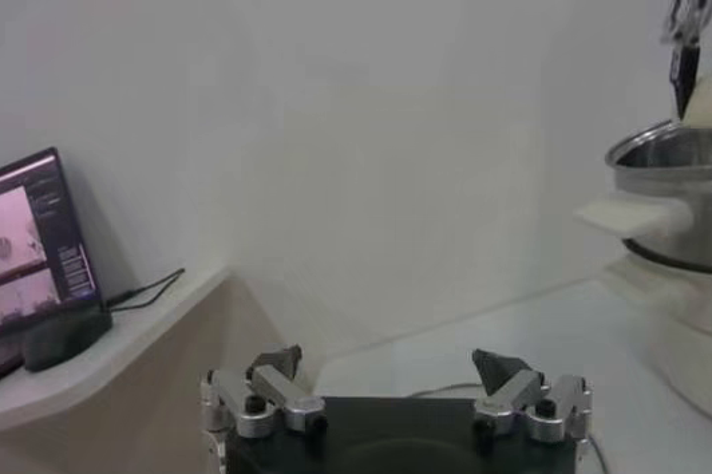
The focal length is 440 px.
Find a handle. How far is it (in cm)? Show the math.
Location: (629, 214)
Edges: (576, 214), (692, 214)
Apparent span = 692 − 576 = 116 px
Actual span ≈ 8.2 cm
Distance = focal length × actual span ÷ apparent span = 440 × 8.2 ÷ 116 = 31.1 cm
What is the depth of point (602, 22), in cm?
56.3
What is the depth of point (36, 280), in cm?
64.6
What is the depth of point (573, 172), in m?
0.619
